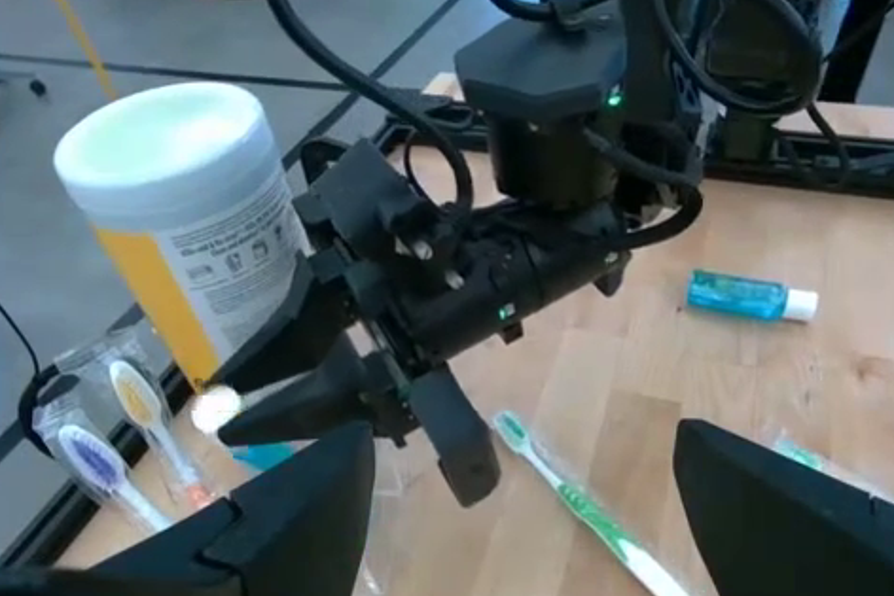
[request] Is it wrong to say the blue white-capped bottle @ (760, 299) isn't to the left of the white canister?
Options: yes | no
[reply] no
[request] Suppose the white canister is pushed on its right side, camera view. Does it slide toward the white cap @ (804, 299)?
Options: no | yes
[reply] no
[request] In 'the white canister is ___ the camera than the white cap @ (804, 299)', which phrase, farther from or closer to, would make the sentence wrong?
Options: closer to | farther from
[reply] farther from
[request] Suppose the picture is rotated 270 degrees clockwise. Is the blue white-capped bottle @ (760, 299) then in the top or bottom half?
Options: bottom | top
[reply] top
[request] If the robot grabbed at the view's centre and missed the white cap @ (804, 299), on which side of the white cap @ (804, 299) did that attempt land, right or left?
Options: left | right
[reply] left
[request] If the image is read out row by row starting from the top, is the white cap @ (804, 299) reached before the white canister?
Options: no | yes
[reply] no
